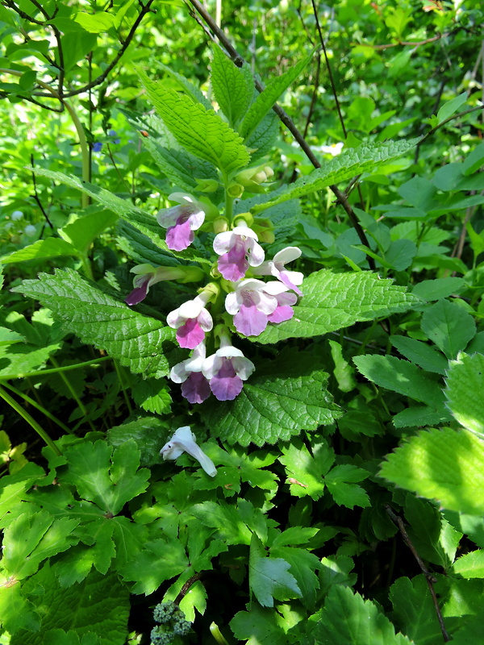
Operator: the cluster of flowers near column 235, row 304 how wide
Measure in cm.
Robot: 11.5 cm
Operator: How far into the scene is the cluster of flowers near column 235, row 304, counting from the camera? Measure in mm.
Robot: 312 mm
